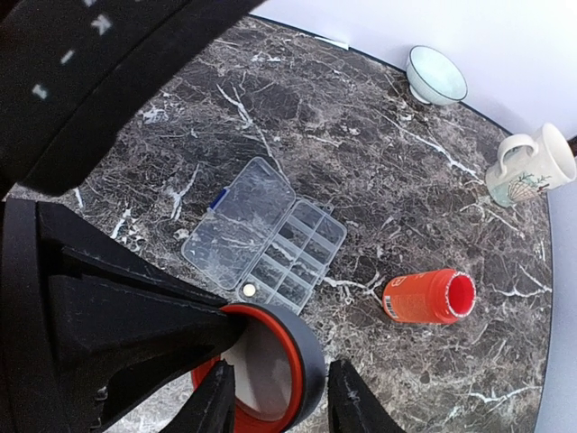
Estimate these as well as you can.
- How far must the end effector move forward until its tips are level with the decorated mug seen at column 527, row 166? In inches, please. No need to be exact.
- ~11 inches
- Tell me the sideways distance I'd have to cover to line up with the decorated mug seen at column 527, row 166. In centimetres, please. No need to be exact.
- 35 centimetres right
